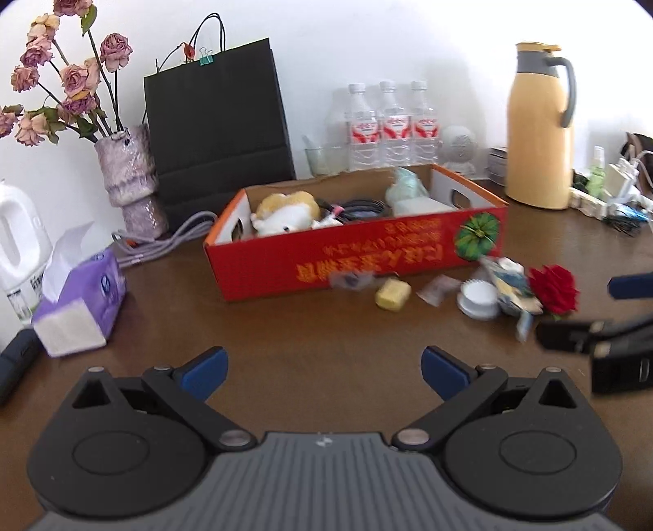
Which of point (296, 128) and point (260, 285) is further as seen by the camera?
point (296, 128)

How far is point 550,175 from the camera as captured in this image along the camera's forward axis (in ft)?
1.327

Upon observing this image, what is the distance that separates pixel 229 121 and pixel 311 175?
209 millimetres

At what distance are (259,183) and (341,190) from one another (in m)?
0.144

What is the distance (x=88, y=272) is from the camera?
285 mm

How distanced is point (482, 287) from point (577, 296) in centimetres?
12.3

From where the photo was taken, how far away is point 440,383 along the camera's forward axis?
110mm

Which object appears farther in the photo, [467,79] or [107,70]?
[467,79]

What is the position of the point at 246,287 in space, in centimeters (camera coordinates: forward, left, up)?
(30.9, 8.1, -1.4)

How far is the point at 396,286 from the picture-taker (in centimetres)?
28.7

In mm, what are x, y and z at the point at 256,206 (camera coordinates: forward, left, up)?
(486, 112, 110)

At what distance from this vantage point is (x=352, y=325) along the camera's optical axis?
0.266 m

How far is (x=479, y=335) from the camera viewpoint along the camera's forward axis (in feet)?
0.751

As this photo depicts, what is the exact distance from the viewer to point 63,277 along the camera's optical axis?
26.3 centimetres

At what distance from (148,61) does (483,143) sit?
0.761 m

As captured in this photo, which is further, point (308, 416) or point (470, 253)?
point (470, 253)

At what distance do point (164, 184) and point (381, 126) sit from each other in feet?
1.383

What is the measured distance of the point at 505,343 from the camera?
0.703ft

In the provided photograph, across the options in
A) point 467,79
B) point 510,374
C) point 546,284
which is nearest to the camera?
point 510,374

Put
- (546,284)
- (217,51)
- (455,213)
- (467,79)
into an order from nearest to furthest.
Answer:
(546,284)
(455,213)
(217,51)
(467,79)

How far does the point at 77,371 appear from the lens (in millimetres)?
240

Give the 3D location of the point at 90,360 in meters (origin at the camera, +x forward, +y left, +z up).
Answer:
(0.255, 0.259, -0.096)

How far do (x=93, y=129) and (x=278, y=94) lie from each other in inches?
14.49
